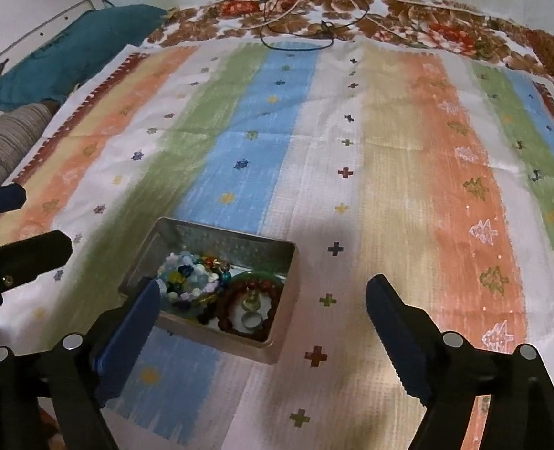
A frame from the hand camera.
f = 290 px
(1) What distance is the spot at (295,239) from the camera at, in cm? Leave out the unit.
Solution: 31.7
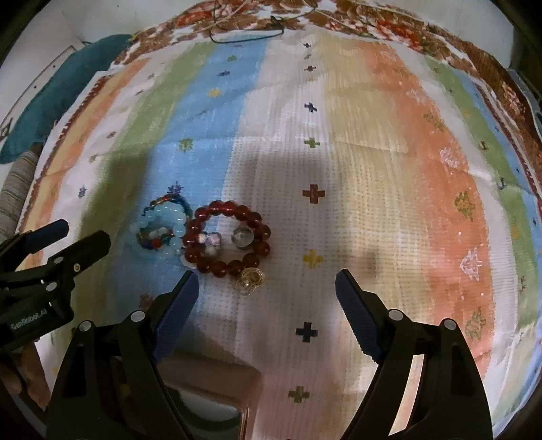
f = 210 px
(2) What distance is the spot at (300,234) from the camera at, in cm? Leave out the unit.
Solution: 16.7
